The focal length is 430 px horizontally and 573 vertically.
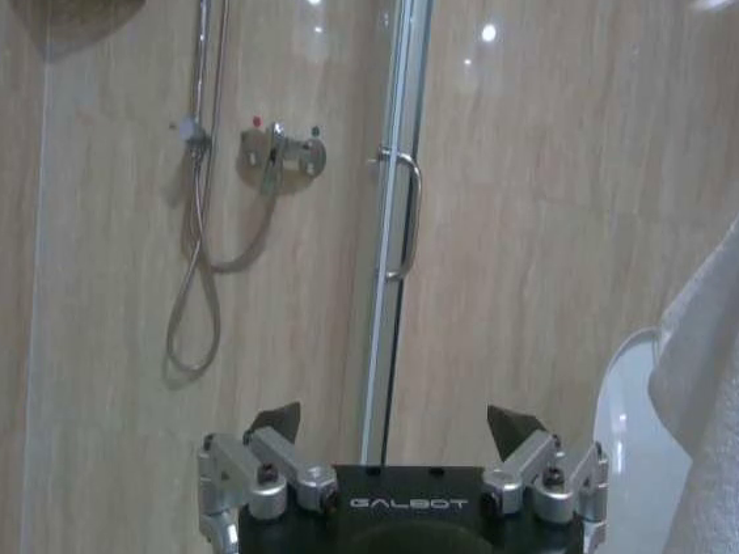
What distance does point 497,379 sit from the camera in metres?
1.155

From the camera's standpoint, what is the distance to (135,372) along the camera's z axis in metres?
1.074

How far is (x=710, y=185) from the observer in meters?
1.183

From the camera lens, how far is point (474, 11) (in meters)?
1.107

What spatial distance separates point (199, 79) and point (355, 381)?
0.699 meters

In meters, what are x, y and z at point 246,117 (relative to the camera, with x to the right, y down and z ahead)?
(-0.305, -0.300, 1.071)

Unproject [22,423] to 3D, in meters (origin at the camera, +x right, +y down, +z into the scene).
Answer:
(-0.837, 0.266, 1.039)

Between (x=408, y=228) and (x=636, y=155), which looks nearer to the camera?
(x=408, y=228)

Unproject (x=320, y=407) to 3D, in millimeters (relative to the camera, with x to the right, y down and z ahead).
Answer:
(-127, 257, 1118)

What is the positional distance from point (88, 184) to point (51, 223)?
0.112m

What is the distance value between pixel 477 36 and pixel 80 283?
1.105 meters

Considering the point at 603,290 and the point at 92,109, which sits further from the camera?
the point at 603,290

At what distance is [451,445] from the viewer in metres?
1.152

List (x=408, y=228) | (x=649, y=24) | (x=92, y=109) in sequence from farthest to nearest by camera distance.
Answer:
(x=649, y=24)
(x=92, y=109)
(x=408, y=228)

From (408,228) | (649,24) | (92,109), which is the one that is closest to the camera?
(408,228)

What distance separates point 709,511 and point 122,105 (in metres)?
1.202

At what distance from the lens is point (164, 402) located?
3.555 ft

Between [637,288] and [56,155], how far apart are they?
5.010ft

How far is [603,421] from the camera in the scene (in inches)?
35.70

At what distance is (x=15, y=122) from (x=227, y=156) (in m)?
0.441

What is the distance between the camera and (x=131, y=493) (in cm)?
108.7

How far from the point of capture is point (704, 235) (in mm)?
1187

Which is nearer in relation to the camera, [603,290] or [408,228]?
[408,228]
